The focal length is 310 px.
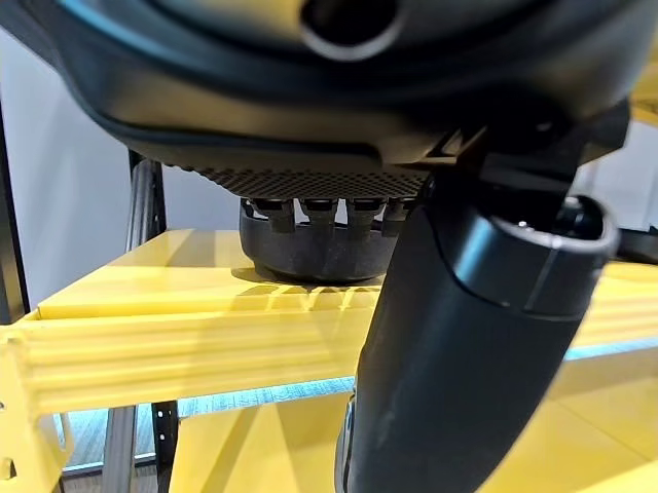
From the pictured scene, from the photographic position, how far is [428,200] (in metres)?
0.065

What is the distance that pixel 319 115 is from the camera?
52 mm

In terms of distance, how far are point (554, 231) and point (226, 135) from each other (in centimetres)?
6.4

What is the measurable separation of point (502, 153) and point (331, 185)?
4.4cm

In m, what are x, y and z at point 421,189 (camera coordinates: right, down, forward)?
(0.017, -0.015, 0.069)

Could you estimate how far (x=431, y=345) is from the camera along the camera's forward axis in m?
0.065

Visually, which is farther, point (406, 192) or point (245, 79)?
point (406, 192)

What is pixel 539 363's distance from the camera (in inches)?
2.39

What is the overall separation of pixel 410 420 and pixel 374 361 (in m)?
0.015

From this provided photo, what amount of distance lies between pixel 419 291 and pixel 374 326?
19 mm

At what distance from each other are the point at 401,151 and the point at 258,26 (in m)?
0.032

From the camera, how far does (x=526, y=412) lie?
6.6 cm

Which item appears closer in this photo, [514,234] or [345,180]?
[514,234]

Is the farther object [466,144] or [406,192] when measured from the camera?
[406,192]

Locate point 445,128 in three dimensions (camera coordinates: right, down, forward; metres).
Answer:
(0.018, -0.023, 0.056)

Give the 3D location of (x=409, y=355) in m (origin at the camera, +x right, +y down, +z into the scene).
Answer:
(0.014, 0.021, 0.068)

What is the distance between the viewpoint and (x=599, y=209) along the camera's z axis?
2.34 inches

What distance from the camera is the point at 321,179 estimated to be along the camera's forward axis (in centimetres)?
8.1

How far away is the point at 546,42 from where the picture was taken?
0.141 feet

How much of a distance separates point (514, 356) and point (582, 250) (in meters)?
0.023

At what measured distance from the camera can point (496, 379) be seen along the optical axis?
6.4 centimetres
